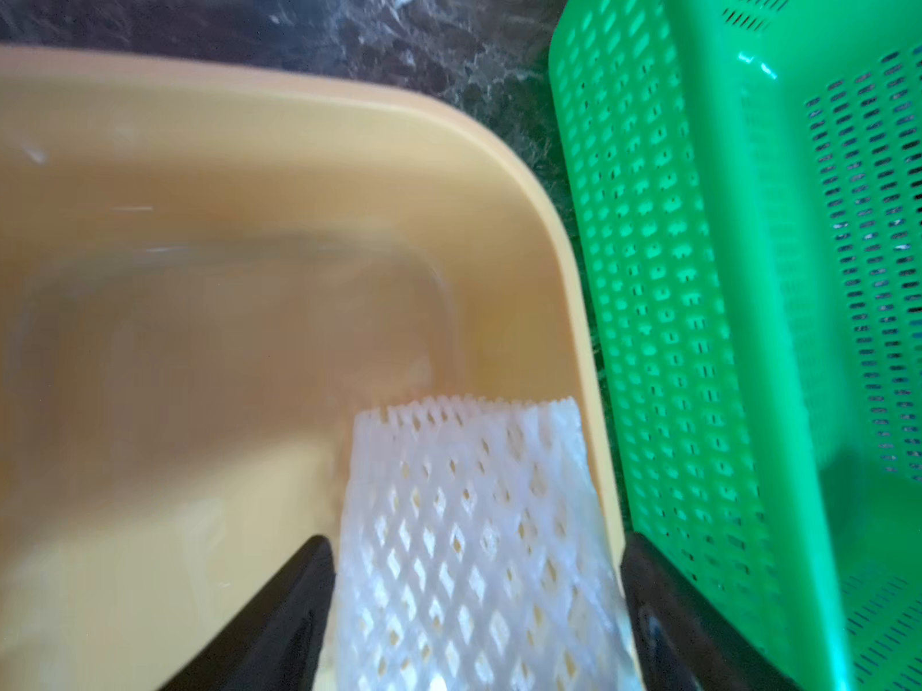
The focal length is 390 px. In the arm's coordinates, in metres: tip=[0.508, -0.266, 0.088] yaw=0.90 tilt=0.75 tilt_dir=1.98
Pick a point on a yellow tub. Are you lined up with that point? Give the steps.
Yellow tub: pixel (168, 179)
Where the gripper would land, going straight down: (473, 554)
Offset right in the image: about -0.076 m
Offset up in the image: about 0.088 m
Image right, in the arm's axes = (cos(yaw), sin(yaw)) = (cos(0.90), sin(0.90)) = (0.622, 0.783)
Image up, in the arm's axes = (-sin(yaw), cos(yaw)) = (-0.783, 0.622)
Move = offset right * image right + offset up * image up = -0.076 * (0.622, 0.783) + 0.088 * (-0.783, 0.622) = (-0.116, -0.005) m
Goal = tip + move = (0.508, -0.266) + (-0.116, -0.005) = (0.392, -0.271) m
Length of the move = sqrt((-0.116)^2 + (-0.005)^2) = 0.116 m
Lined up (within 0.02 m)? 0.116 >= 0.02, so no
